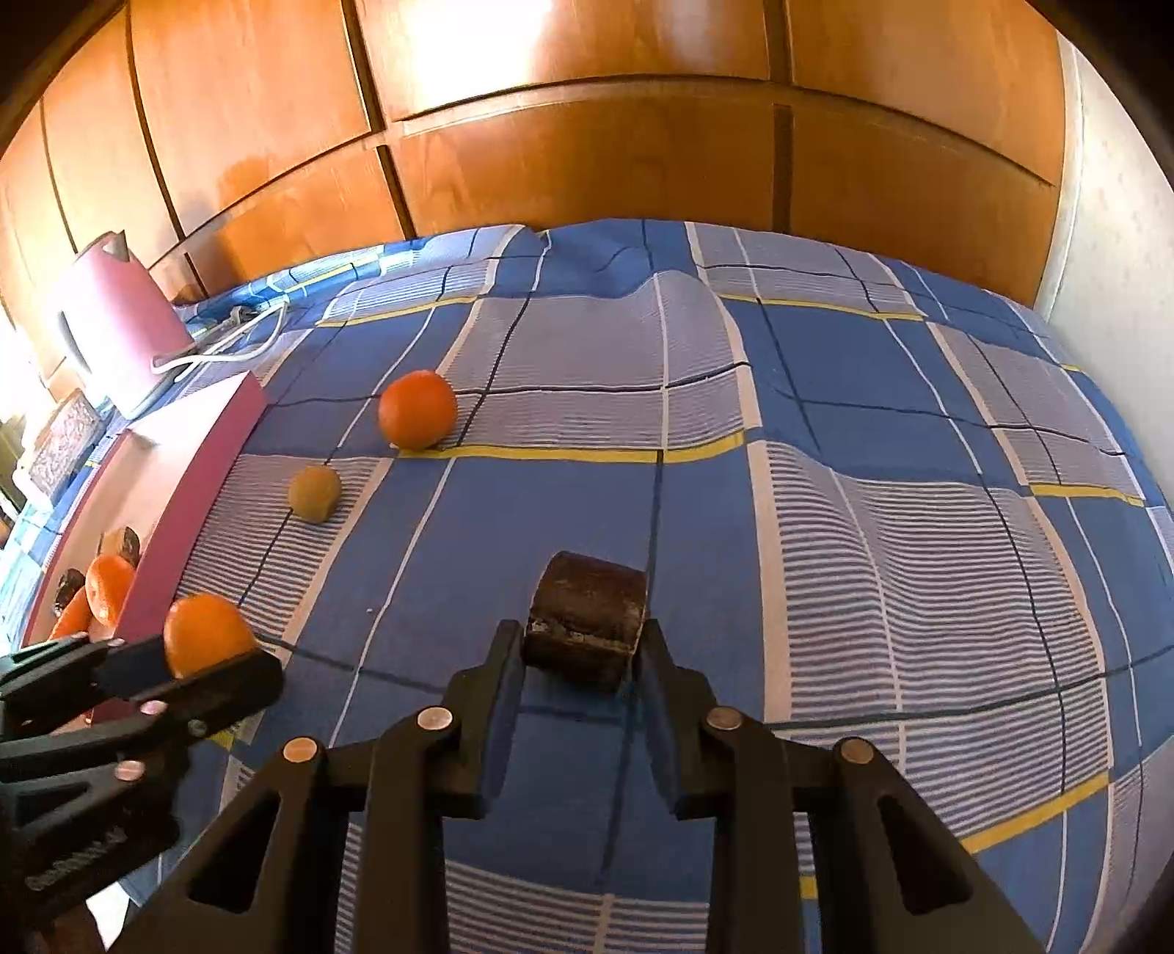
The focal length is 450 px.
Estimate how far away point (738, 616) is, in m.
0.134
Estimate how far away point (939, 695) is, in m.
0.101
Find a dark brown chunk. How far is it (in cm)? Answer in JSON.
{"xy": [588, 621], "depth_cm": 11.0}
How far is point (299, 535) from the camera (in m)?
0.183
